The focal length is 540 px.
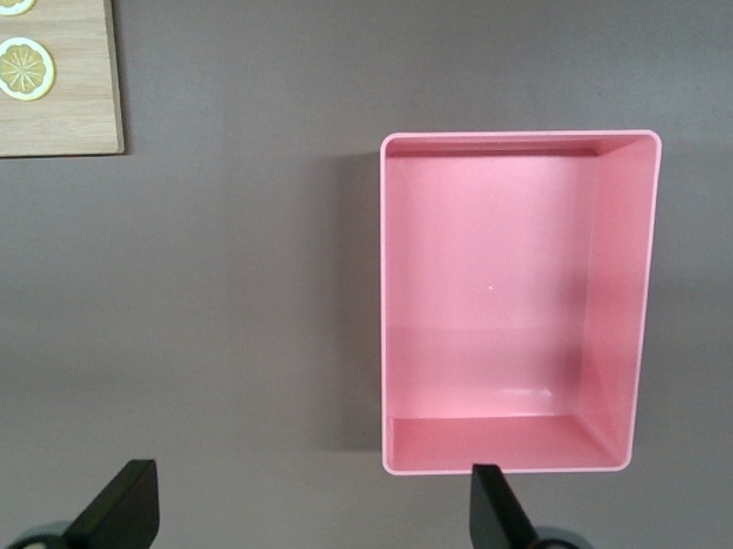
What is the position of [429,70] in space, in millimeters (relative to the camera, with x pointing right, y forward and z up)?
(63, 538, 205)

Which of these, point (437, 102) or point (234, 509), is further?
point (234, 509)

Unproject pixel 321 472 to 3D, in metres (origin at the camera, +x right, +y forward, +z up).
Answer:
(-0.053, 0.621, -0.233)

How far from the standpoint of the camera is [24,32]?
20.16 inches

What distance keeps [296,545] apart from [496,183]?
0.486 m

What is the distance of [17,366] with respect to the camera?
1.936 feet

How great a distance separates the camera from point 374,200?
0.562 meters

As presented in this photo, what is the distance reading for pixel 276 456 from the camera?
617mm

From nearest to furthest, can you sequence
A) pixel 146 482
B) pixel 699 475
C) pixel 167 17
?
pixel 146 482
pixel 167 17
pixel 699 475

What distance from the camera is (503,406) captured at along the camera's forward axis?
23.89 inches

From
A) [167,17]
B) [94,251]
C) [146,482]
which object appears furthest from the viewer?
[94,251]

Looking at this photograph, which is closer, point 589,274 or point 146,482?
point 146,482

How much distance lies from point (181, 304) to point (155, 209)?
0.106m

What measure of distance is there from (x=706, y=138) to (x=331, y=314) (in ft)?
1.418

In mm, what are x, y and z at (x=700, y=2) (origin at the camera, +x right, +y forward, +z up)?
(329, 530, 269)

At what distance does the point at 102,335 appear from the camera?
585mm

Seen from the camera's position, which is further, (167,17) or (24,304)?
(24,304)

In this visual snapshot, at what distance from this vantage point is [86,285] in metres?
0.574

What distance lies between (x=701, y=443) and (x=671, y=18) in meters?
0.468

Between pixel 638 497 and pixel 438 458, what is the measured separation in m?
0.286

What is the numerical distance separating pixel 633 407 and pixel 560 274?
0.153 meters

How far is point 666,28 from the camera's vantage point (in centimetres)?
53.4

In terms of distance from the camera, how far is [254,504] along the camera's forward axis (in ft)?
2.061
